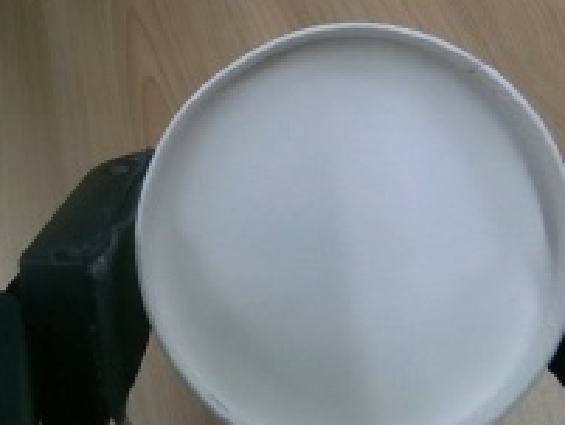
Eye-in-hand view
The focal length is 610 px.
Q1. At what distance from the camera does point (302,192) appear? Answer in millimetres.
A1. I'd estimate 79 millimetres.

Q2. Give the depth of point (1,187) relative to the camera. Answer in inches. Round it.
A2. Looks like 11 inches.

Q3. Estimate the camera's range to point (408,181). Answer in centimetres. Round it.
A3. Its depth is about 8 centimetres.

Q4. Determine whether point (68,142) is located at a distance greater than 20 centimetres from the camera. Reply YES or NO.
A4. YES

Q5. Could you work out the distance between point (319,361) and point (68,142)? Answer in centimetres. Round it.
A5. It's about 23 centimetres.

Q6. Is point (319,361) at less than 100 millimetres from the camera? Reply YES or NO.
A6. YES

